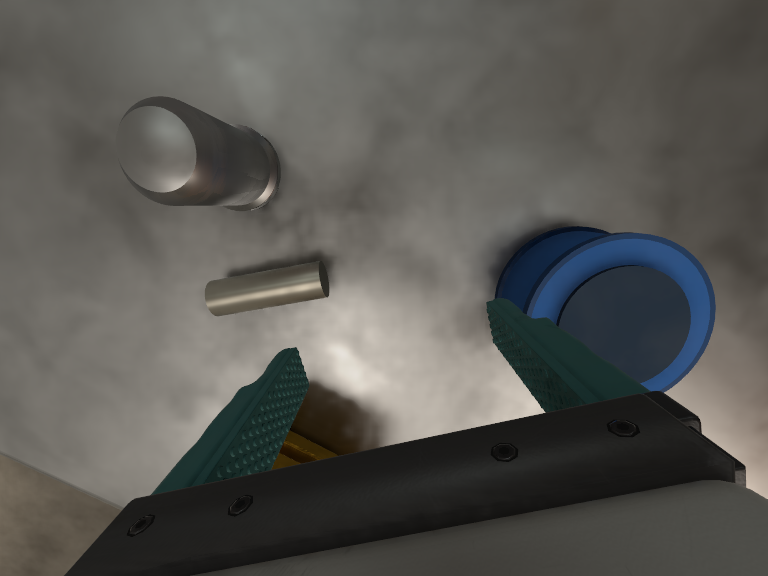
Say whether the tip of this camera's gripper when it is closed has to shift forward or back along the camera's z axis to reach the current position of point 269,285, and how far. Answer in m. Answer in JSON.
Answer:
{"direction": "forward", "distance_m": 0.049}

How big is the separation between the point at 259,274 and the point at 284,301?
0.025m

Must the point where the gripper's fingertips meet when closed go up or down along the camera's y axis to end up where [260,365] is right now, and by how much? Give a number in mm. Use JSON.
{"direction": "down", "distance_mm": 31}

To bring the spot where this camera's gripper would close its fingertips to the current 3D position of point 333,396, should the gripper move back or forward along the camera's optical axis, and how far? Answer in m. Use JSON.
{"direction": "forward", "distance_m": 0.095}

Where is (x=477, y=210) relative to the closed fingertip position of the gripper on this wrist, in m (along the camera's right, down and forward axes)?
(0.060, -0.084, 0.059)

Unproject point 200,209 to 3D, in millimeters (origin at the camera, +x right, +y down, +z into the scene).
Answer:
(-131, -56, 246)

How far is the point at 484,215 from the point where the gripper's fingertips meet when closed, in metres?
0.120

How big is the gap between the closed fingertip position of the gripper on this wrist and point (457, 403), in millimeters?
125

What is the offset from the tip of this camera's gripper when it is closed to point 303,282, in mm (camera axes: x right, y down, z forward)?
(-59, -34, 47)

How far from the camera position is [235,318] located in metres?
0.265

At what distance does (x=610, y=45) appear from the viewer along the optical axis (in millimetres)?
216

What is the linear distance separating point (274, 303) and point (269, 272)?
0.022m

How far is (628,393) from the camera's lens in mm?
84

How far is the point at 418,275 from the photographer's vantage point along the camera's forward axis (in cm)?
25.4

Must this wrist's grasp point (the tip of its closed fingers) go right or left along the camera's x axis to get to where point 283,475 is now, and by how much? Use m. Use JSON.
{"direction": "left", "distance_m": 0.026}

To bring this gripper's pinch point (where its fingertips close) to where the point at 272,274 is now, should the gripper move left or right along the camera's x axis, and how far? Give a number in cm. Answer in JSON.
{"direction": "left", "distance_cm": 8.1}

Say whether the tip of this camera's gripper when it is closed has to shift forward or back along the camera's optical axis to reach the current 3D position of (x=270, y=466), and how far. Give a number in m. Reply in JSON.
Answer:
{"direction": "back", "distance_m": 0.054}

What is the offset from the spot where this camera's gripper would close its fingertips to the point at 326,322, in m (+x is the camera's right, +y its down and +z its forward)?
(-0.050, -0.004, 0.081)

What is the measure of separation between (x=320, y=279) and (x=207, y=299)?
78mm

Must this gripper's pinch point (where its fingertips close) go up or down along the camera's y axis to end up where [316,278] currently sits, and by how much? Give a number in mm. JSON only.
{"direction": "up", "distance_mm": 37}
